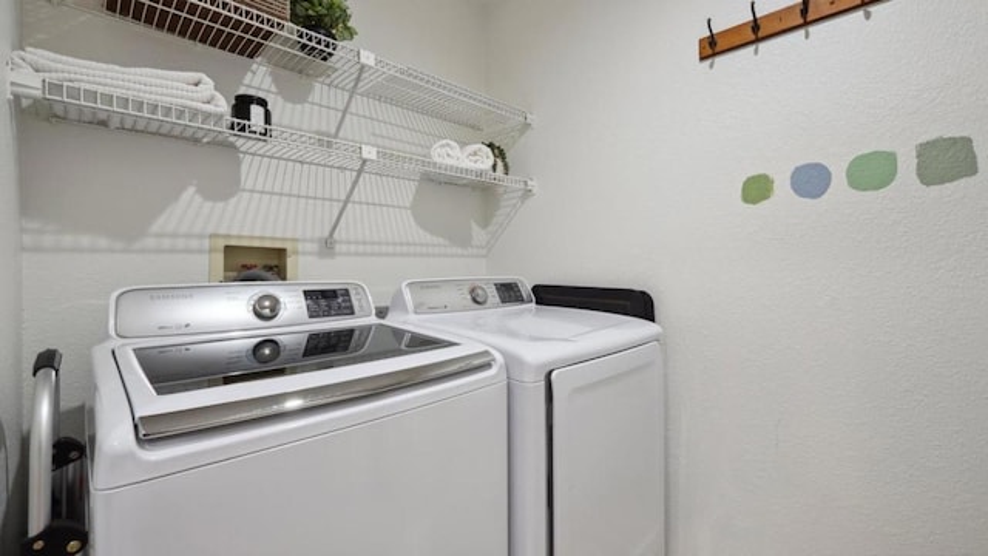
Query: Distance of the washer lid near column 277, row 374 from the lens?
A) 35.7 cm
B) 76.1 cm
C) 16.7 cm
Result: B
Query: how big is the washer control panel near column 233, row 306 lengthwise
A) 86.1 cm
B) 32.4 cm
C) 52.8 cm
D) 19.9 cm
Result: C
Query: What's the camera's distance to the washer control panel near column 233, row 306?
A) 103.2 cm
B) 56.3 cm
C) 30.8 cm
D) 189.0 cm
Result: A
